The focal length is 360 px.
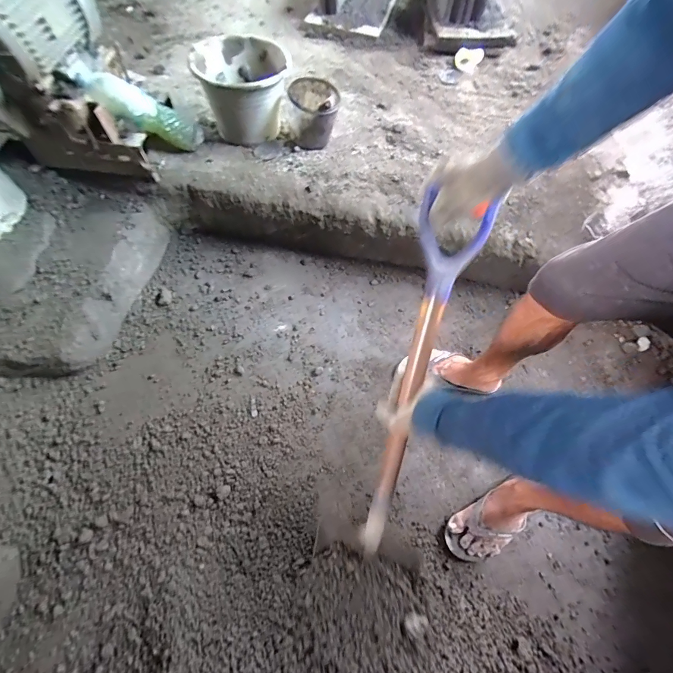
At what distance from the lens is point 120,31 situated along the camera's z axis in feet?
4.175

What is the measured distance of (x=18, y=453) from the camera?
80.7cm

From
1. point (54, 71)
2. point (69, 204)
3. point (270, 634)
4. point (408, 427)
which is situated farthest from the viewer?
point (69, 204)

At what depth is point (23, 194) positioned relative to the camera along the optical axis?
89.6 centimetres

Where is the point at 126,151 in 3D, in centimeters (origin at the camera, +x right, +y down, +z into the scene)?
(-51.8, -45.8, 88.5)

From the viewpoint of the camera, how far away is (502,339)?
74.8 cm

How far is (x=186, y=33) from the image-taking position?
132.6cm

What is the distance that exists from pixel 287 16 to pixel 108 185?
3.306 ft

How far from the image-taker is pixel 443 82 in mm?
1252

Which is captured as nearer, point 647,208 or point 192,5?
point 647,208

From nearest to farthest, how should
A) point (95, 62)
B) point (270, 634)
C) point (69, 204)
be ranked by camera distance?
point (270, 634)
point (95, 62)
point (69, 204)

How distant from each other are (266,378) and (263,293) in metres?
0.259

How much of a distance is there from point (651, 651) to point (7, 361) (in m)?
1.523

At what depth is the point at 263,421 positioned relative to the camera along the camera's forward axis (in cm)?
91.1

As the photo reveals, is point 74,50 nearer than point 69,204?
Yes

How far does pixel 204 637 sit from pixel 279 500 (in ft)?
0.887

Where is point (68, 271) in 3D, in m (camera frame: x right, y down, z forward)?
(-0.673, -0.162, 0.898)

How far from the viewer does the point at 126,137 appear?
862 mm

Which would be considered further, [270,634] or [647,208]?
[647,208]

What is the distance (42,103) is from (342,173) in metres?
0.698

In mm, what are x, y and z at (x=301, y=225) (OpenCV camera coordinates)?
(-102, -319, 1030)

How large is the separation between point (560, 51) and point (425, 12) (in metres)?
0.505

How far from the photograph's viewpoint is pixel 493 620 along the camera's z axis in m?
0.772
